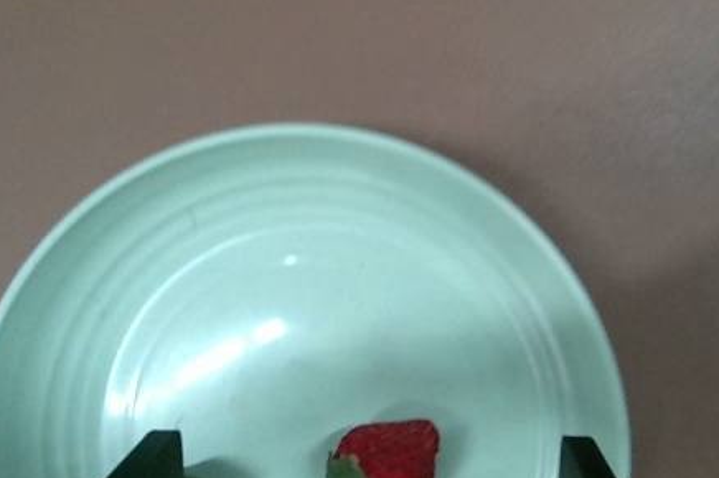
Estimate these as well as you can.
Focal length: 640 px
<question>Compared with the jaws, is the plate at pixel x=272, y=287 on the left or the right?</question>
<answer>Left.</answer>
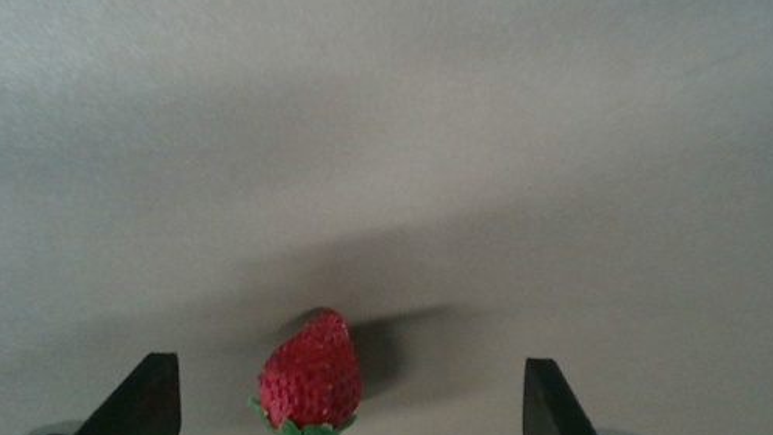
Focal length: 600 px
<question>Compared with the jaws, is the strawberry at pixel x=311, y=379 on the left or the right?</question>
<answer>Left.</answer>
